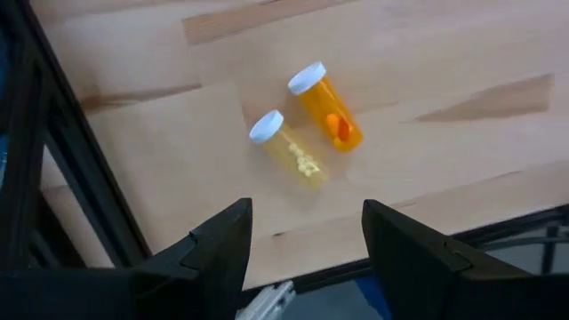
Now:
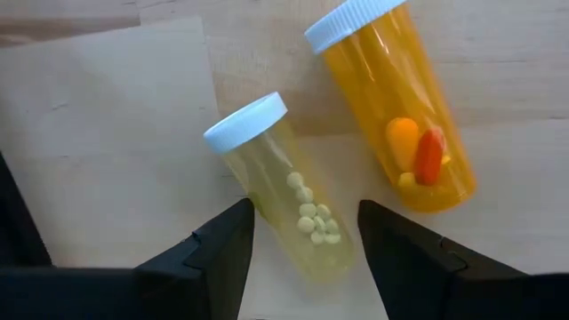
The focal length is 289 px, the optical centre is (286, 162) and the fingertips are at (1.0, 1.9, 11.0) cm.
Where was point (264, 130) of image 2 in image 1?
[278, 129]
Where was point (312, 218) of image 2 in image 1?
[304, 164]
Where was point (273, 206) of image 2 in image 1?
[285, 161]
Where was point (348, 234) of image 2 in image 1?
[322, 167]
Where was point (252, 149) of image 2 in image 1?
[273, 138]
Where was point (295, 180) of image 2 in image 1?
[293, 147]
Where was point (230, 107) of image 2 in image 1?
[251, 119]
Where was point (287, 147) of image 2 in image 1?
[288, 133]
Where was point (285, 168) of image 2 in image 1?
[287, 143]
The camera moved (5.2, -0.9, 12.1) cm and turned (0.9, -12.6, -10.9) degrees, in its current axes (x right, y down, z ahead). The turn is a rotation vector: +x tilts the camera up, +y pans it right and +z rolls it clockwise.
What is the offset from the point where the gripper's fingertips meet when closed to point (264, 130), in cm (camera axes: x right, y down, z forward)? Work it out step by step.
Match in image 1: (278, 129)
Lens distortion: small
Without the rotation = (278, 129) rotated by (-0.9, 12.6, 10.9) degrees = (348, 138)
Shift in x = 348 - 264 = 84 px
Pixels from centre = 348 - 286 = 62 px
Depth = (focal length * move right - pixels from centre * move ahead) / shift = (289 * 5.2 - 62 * 12.1) / 84 = (1502.8 - 750.2) / 84 = 752.6 / 84 = 9.0 cm
Right of the camera = (x - centre x) * depth / focal length = (264 - 286) * 9.0 / 289 = -0.7 cm
Down from the camera = (y - centre y) * depth / focal length = (130 - 162) * 9.0 / 289 = -1.0 cm
From the fingertips = (right, down, depth) - fingertips = (-0.7, -1.0, 9.0) - (1.0, 1.9, 11.0) = (-1.7, -2.9, -2.0) cm
Would the fingertips close on that exact spot? no
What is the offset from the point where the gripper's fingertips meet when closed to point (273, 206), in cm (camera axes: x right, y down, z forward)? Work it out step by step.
Match in image 1: (285, 161)
Lens distortion: small
Without the rotation = (285, 161) rotated by (-0.9, 12.6, 10.9) degrees = (349, 172)
Shift in x = 349 - 273 = 76 px
Pixels from centre = 349 - 286 = 63 px
Depth = (focal length * move right - pixels from centre * move ahead) / shift = (289 * 5.2 - 63 * 12.1) / 76 = (1502.8 - 762.3) / 76 = 740.5 / 76 = 9.7 cm
Right of the camera = (x - centre x) * depth / focal length = (273 - 286) * 9.7 / 289 = -0.4 cm
Down from the camera = (y - centre y) * depth / focal length = (206 - 162) * 9.7 / 289 = 1.5 cm
From the fingertips = (right, down, depth) - fingertips = (-0.4, 1.5, 9.7) - (1.0, 1.9, 11.0) = (-1.4, -0.4, -1.3) cm
Would the fingertips close on that exact spot? yes
